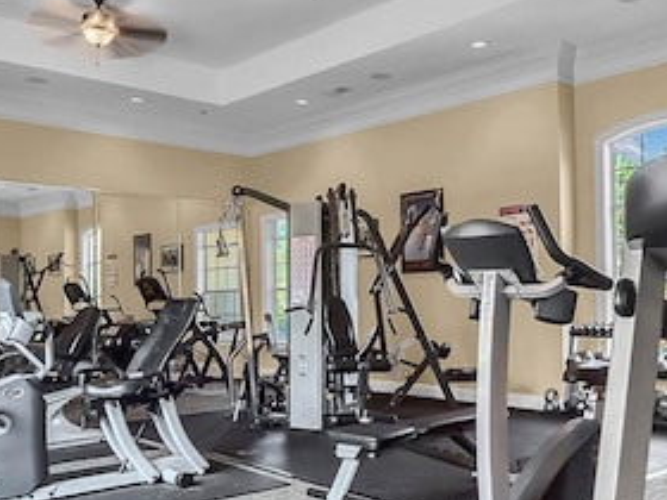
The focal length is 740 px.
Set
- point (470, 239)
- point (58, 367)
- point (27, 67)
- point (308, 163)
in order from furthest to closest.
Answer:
point (308, 163)
point (27, 67)
point (58, 367)
point (470, 239)

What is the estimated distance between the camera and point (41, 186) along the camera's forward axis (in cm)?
855

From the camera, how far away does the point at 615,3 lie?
609cm

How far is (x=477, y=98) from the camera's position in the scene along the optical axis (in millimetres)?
7962

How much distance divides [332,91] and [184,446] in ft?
16.2

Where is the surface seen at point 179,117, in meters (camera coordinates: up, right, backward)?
(1.66, -1.96, -9.47)

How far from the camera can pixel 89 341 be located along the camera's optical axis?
5.05 meters

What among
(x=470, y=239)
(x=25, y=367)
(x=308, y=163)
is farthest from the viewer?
(x=308, y=163)

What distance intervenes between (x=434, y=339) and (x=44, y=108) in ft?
17.2

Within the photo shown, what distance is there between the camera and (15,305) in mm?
4757

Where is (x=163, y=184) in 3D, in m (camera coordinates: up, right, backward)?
(0.83, -2.22, -9.65)

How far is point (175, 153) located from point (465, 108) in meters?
3.95

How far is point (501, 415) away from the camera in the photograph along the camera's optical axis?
239cm

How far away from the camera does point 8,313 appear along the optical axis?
474 cm

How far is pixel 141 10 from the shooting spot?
275 inches

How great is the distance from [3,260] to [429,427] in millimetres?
6261

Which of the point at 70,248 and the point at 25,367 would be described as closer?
the point at 25,367

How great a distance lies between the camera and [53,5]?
5671mm

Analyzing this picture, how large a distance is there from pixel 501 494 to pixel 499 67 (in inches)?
238

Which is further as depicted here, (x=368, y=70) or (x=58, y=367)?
(x=368, y=70)

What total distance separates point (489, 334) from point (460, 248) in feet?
0.97

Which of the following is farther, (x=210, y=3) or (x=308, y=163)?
(x=308, y=163)

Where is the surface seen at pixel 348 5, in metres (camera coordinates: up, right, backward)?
(2.26, 0.14, -7.04)
